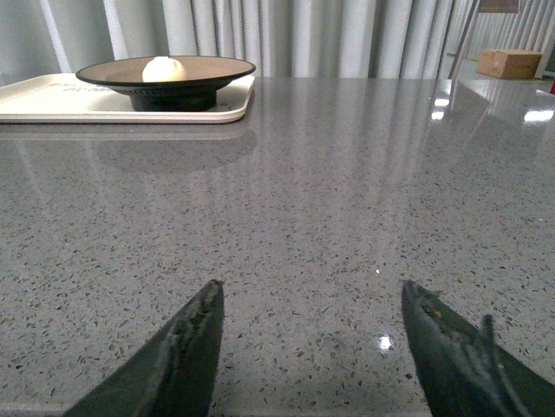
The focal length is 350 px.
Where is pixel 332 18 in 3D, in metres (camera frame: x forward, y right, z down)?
(0.670, 0.107, -0.379)

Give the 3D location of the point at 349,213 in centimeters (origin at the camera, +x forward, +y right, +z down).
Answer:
(23.7, 4.9, 0.0)

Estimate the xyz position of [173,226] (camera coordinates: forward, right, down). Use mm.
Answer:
(220, -67, 9)

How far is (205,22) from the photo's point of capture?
25.29 inches

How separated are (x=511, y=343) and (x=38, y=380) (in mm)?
190

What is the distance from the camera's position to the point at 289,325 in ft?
0.498

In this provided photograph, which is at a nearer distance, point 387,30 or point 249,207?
point 249,207

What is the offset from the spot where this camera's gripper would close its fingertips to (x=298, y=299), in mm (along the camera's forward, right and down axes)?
(65, 2, 19)

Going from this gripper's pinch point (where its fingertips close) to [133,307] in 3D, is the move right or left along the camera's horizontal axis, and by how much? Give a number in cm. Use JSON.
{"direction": "left", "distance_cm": 7.5}

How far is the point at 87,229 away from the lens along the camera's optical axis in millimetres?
216

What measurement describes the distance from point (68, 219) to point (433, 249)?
0.231 metres

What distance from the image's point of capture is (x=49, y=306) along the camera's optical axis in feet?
0.524

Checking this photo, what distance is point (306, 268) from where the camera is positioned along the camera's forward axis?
0.186m

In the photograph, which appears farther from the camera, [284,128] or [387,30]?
[387,30]

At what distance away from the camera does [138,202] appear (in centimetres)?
24.6

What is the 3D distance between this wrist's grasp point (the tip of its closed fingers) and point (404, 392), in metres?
0.064

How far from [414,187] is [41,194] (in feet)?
0.938

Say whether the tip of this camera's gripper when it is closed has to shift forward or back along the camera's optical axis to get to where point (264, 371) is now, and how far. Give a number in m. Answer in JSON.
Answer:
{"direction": "forward", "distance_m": 0.032}

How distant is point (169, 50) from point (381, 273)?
2.191 ft

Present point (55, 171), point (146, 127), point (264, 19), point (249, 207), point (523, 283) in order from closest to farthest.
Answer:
point (523, 283)
point (249, 207)
point (55, 171)
point (146, 127)
point (264, 19)

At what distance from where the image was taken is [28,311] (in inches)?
6.18

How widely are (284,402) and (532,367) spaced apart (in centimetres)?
9.9

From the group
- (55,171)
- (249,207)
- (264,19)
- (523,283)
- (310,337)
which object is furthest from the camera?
(264,19)

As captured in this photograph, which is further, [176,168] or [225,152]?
[225,152]

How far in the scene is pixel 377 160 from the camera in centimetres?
32.2

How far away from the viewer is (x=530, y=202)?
0.825 feet
